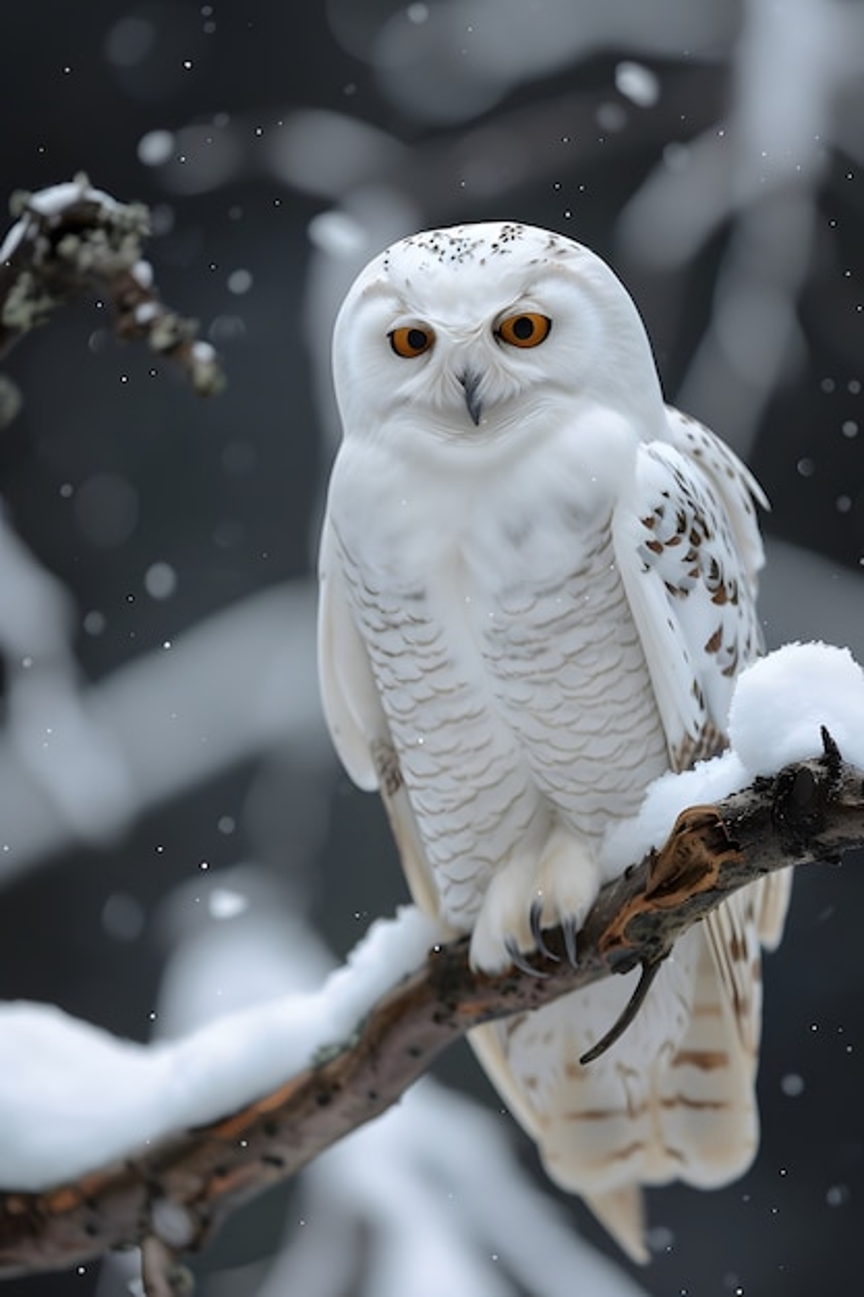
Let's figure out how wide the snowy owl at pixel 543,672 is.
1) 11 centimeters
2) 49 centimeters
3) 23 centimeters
3)
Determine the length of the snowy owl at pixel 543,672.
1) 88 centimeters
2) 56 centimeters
2)
